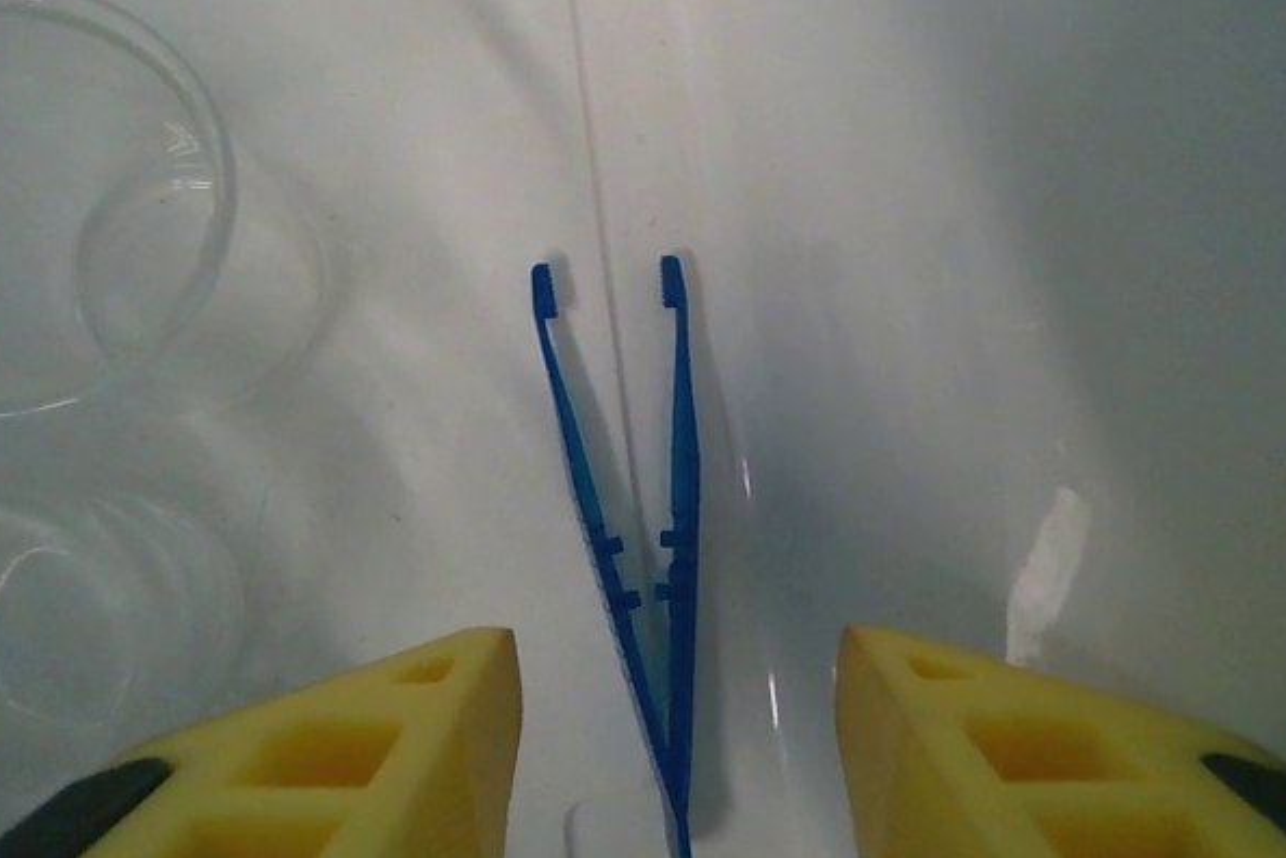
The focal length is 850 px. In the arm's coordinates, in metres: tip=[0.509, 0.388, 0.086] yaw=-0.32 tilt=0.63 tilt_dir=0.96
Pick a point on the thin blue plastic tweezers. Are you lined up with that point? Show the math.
Thin blue plastic tweezers: at (670, 739)
Going straight down, the gripper lands at: (607, 594)
Offset right in the image ≈ 0.011 m
Offset up in the image ≈ -0.026 m
Image right, in the arm's axes = (cos(yaw), sin(yaw)) = (cos(-0.32), sin(-0.32)) = (0.949, -0.315)
Image up, in the arm's axes = (-sin(yaw), cos(yaw)) = (0.315, 0.949)
Move = offset right × image right + offset up × image up = 0.011 × (0.949, -0.315) + (-0.026) × (0.315, 0.949) = (0.002, -0.028) m
Goal = tip + move = (0.509, 0.388) + (0.002, -0.028) = (0.511, 0.360) m
Distance to move = √(0.002² + (-0.028)²) = 0.028 m
Lined up (within 0.02 m)? 0.028 ≥ 0.02, so no
